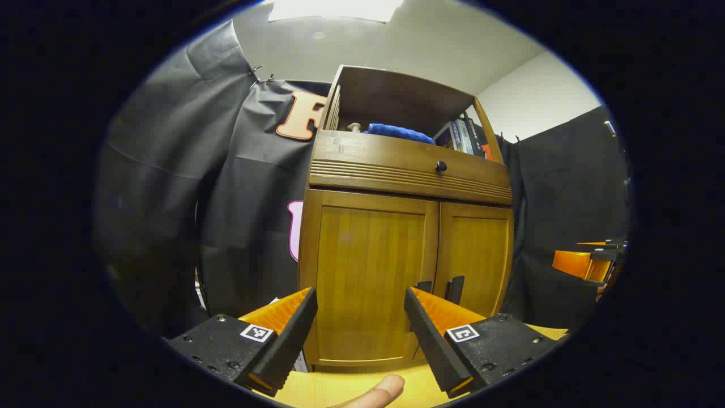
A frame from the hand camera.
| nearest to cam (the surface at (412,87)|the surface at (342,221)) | the surface at (342,221) |
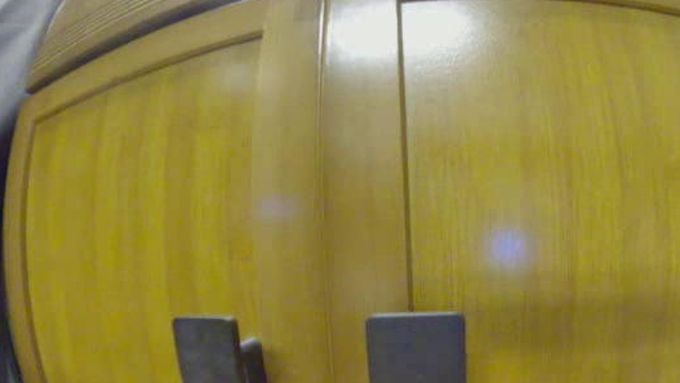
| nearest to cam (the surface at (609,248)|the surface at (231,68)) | the surface at (609,248) |
